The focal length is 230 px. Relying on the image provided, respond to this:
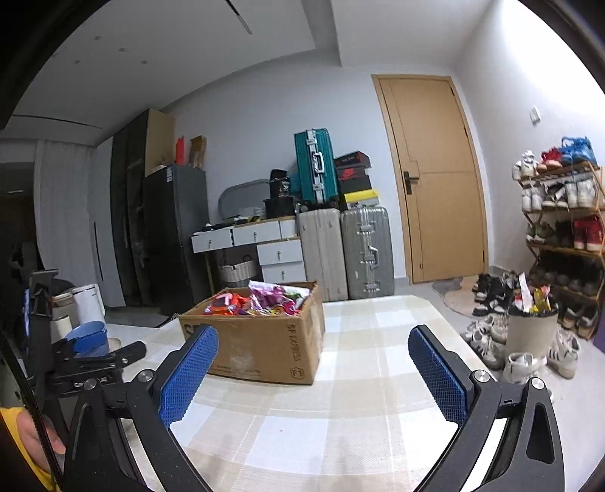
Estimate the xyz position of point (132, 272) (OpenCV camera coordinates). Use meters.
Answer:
(-2.272, 0.137, 2.274)

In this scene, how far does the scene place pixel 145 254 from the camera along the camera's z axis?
2183 millimetres

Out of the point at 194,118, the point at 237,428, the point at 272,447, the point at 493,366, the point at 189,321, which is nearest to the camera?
the point at 272,447

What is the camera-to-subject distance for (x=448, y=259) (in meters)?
2.21

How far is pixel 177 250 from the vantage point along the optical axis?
6.480 feet

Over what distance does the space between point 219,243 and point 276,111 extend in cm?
163.3

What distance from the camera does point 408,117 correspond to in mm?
2046

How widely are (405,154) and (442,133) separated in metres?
0.59

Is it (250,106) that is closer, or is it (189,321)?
(189,321)

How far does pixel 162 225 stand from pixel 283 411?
238.9 cm

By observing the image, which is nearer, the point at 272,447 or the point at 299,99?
the point at 272,447

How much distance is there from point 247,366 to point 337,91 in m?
2.77

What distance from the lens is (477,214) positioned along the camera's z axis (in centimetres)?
209.8

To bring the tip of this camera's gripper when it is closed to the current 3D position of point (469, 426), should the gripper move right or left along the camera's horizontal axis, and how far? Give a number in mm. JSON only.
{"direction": "right", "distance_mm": 44}

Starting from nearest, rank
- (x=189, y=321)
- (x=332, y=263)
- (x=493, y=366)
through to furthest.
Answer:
(x=189, y=321) < (x=493, y=366) < (x=332, y=263)

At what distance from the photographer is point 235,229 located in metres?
1.86

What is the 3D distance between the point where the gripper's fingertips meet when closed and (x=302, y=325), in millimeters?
144

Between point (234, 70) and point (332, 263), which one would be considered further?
point (234, 70)

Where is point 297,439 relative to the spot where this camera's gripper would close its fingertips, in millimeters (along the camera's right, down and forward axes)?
(-15, 142, 52)

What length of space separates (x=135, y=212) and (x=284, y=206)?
6.246ft

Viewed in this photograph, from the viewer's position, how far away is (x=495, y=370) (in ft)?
2.40

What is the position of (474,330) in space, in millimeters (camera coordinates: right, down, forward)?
(885, 379, 993)

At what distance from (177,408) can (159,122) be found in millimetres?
3391

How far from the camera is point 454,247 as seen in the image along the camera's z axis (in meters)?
2.19

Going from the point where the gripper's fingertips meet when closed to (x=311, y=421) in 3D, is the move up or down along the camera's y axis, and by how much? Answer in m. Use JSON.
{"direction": "down", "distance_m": 0.138}

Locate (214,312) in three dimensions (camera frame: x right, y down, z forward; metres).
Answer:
(-0.151, 0.080, 0.331)

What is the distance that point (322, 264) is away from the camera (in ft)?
5.86
